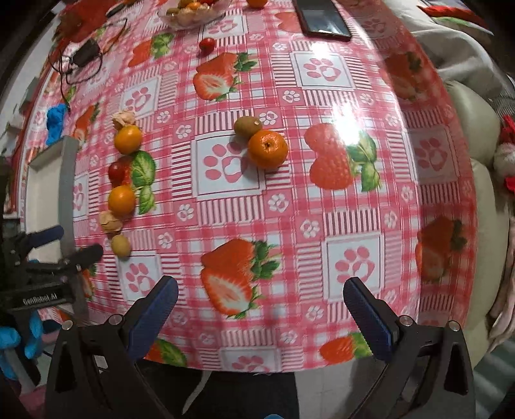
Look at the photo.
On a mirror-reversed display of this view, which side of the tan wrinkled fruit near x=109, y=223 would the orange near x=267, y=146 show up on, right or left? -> left
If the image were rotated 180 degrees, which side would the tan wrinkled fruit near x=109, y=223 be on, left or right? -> right
